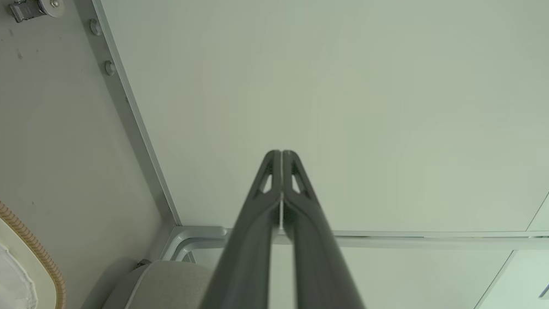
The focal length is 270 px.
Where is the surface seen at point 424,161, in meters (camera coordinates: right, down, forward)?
(0.390, 0.018, 0.688)

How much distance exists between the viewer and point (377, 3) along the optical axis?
0.498 m

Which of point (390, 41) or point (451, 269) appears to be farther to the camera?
point (451, 269)

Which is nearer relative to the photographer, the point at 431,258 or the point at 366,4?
the point at 366,4

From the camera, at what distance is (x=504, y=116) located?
0.581 metres

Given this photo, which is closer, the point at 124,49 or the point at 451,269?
the point at 124,49

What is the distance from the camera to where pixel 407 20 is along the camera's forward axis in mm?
505

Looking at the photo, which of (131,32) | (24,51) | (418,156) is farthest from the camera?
(418,156)

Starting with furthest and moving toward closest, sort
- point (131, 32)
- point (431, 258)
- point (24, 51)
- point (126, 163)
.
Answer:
point (431, 258), point (126, 163), point (131, 32), point (24, 51)

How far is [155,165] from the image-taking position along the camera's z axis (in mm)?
797

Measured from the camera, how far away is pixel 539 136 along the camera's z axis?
23.65 inches

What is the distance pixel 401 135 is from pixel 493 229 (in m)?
0.479

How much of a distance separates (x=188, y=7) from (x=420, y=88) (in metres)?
0.529

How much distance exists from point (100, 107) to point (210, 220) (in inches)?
19.17

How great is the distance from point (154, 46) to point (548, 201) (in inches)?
43.10

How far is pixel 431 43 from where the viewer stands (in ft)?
1.712

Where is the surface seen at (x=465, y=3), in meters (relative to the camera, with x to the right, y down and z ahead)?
(0.357, -0.281, 0.471)

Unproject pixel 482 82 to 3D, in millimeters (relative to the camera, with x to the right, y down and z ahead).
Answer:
(442, -152, 548)

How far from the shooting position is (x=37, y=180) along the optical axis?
0.504m

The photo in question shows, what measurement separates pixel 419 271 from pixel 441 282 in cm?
11.5

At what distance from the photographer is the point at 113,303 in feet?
2.037

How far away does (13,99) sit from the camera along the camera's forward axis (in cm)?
45.3

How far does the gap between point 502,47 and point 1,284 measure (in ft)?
3.101
